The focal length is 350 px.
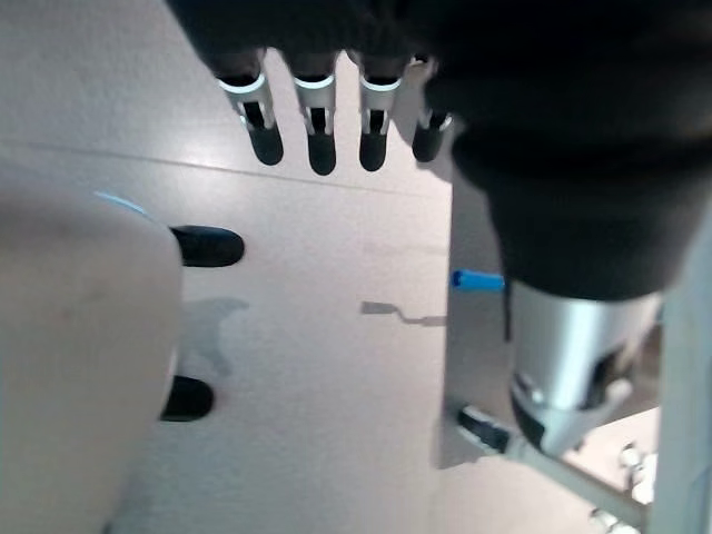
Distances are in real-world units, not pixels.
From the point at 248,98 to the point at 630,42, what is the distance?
0.356 feet

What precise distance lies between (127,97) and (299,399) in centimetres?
57.5

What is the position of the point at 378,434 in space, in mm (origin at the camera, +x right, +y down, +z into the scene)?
(34, 306, 723)

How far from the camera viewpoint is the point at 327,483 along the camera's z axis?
684 mm

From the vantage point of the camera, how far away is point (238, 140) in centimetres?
61.2

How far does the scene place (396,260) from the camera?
2.446ft

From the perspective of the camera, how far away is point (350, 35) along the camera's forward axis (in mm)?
72

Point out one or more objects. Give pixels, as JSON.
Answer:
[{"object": "blue grip", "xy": [477, 280]}]

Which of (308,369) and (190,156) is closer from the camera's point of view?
(190,156)

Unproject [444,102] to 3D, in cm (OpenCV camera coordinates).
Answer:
(2.4, -5.3, 10.0)

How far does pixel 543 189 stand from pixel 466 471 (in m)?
0.88

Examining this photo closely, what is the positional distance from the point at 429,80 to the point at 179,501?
719mm

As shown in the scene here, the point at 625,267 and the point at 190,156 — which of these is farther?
the point at 190,156

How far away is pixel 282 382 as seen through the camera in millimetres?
643

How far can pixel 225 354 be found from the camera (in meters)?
0.60

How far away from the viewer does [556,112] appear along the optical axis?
8.1 centimetres

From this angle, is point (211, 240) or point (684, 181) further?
point (211, 240)

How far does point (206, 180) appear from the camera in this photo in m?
0.59
